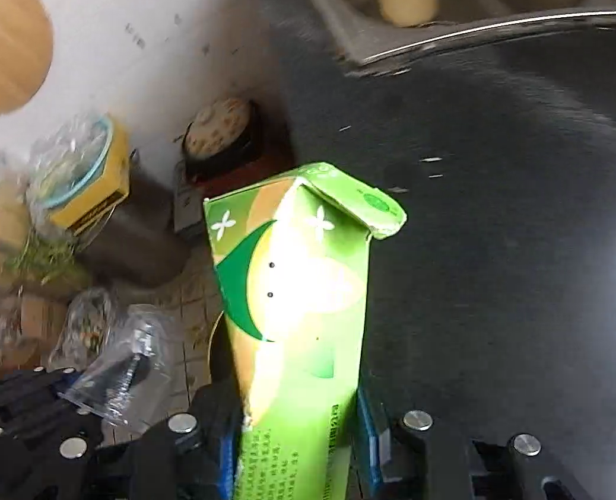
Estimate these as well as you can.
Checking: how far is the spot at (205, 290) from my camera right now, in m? I'd estimate 1.180 m.
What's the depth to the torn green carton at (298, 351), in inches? Around 3.6 in.
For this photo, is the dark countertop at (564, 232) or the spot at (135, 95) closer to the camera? The dark countertop at (564, 232) sits closer.
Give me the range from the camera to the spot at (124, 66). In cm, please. Somewhere near 88.1 cm.
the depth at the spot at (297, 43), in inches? Looks like 13.3 in.
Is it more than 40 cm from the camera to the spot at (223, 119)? yes
